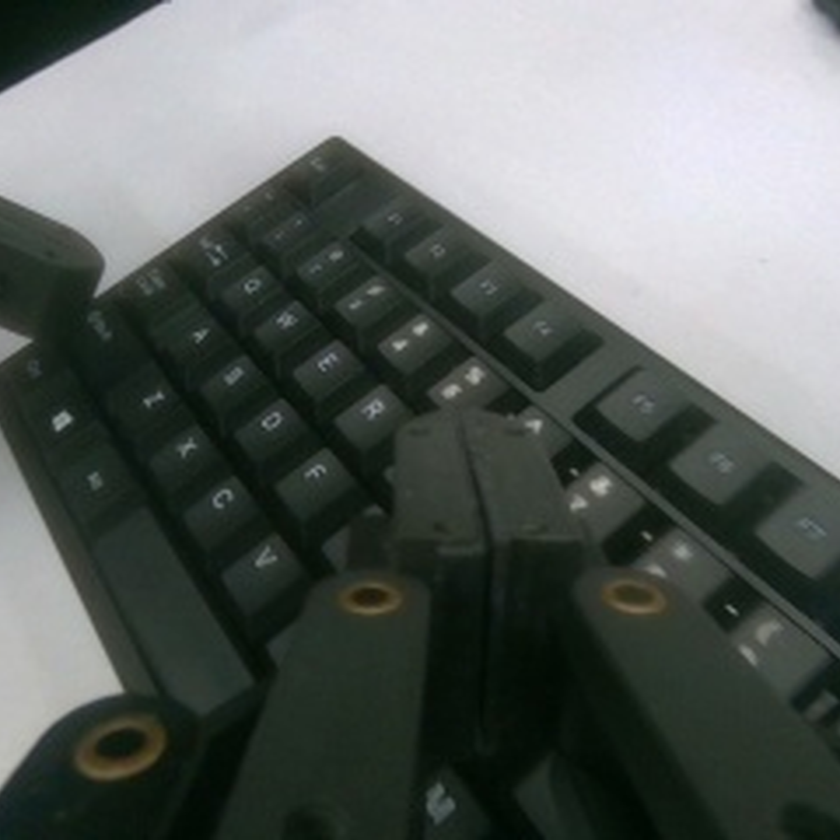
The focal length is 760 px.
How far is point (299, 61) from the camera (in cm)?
30.4
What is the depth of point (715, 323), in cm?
18.7
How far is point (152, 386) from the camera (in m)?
0.19
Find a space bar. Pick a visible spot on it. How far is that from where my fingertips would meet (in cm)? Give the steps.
Where the fingertips would meet: pixel (451, 464), depth ≈ 11.2 cm
Space bar: pixel (194, 659), depth ≈ 14.6 cm
Ahead = object depth - fingertip depth = 14.6 - 11.2 = 3.4 cm
Right of the fingertips ≈ -4.7 cm
Down from the fingertips ≈ 4.0 cm
Distance = √(ahead² + right² + down²) = √(3.4² + (-4.7)² + 4.0²) = 7.0 cm
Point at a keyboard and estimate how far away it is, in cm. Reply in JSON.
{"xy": [334, 316], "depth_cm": 18.8}
